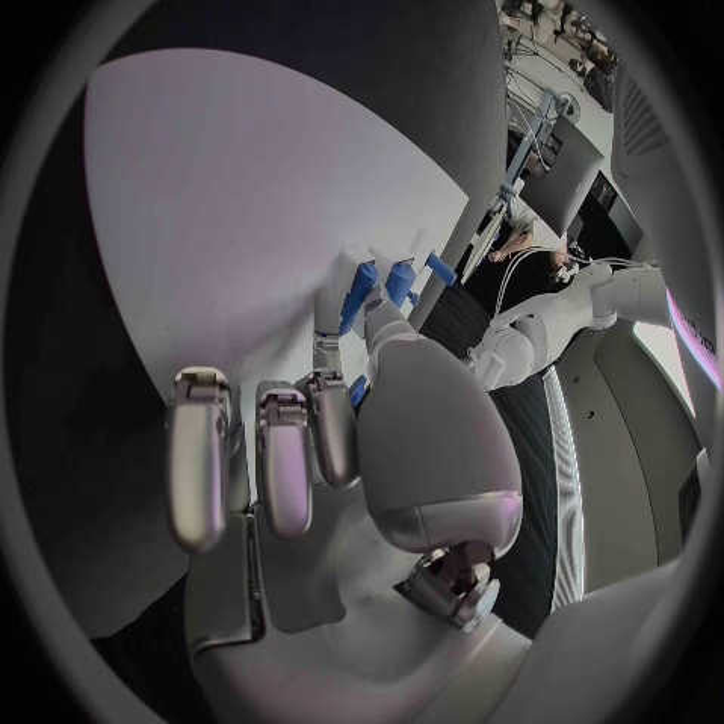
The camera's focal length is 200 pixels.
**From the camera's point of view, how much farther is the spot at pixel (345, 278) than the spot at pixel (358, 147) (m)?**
0.050 m

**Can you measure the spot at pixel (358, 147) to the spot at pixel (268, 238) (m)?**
0.058 m

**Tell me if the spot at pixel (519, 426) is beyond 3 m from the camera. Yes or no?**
no

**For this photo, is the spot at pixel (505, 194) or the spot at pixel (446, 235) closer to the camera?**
the spot at pixel (446, 235)

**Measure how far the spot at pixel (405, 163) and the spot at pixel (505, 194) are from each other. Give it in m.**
1.364 m

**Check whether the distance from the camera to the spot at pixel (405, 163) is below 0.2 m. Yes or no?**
yes

